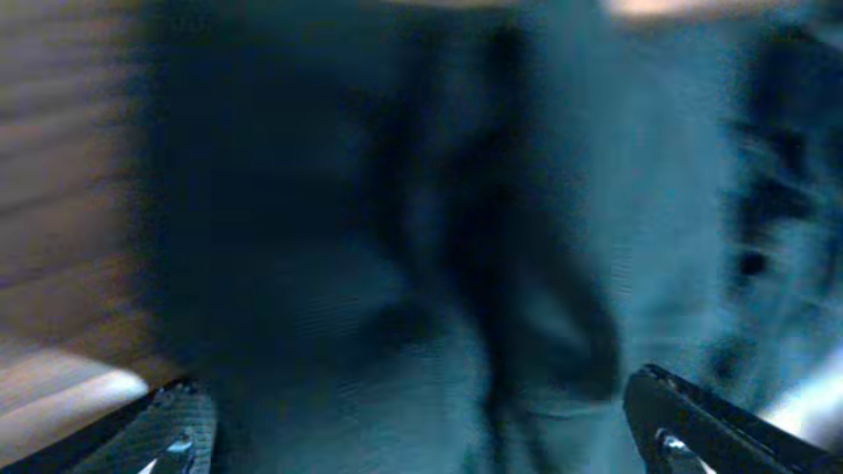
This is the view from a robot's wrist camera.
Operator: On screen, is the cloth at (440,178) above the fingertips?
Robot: Yes.
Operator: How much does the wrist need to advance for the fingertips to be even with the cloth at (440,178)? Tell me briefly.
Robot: Around 40 millimetres forward.
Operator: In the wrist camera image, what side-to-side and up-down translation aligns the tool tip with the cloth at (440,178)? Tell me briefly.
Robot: Move 5 millimetres right and 36 millimetres up.
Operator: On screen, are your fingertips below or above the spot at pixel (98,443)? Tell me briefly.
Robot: The fingertips appear above the spot at pixel (98,443) in the camera image.
